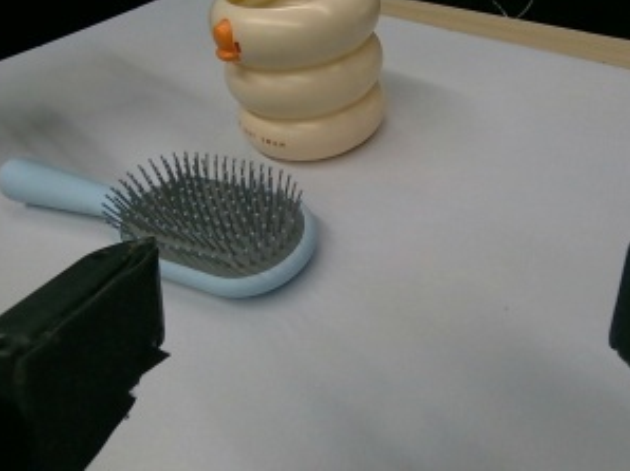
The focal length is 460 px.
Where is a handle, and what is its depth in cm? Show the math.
Position in the image: (39, 184)
Endpoints: (47, 206), (56, 169)
Size in pixels = √((56 - 47)² + (206 - 169)²) = 38 px
True size ≈ 2.4 cm
Depth = focal length · true size / size in pixels = 460 · 2.4 / 38 = 29.1 cm
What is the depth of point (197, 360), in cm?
21.1
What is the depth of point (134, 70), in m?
0.449
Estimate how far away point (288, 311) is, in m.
0.224
